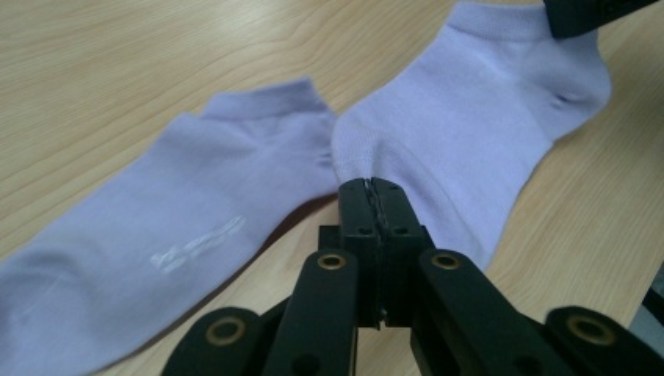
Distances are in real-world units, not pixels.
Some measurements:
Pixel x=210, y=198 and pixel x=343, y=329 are 137 mm apart.
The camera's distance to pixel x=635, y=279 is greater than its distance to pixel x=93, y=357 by 32 mm.
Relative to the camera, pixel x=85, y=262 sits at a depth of 139 mm.
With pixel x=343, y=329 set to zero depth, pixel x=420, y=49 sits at 184 mm.
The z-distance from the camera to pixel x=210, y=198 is 173 mm.
